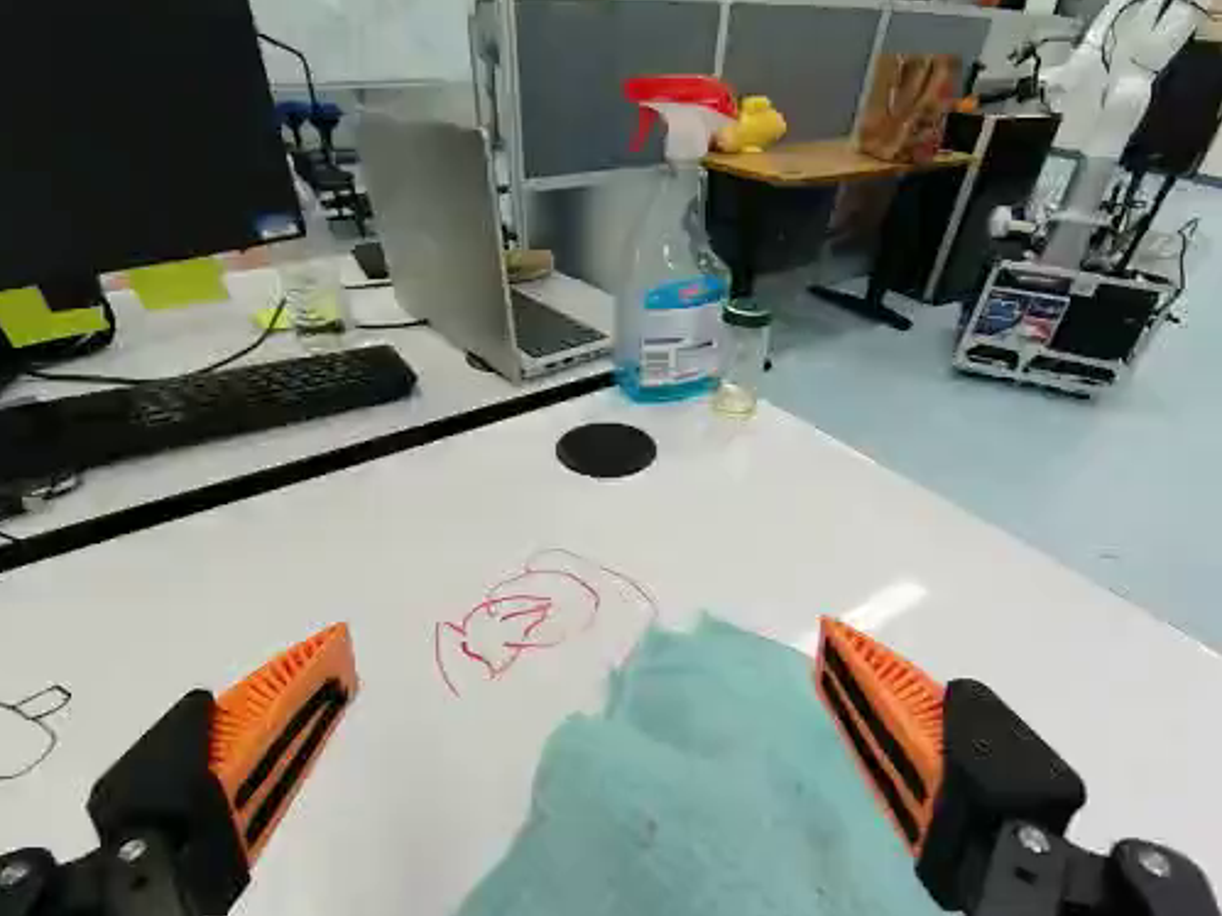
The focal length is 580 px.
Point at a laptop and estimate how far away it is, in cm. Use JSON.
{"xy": [427, 167], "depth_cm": 57.0}
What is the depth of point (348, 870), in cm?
26.1
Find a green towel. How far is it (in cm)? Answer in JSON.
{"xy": [704, 900], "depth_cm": 21.1}
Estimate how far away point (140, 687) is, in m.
0.33
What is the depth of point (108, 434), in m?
0.49
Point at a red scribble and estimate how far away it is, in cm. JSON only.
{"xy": [537, 608], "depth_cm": 38.5}
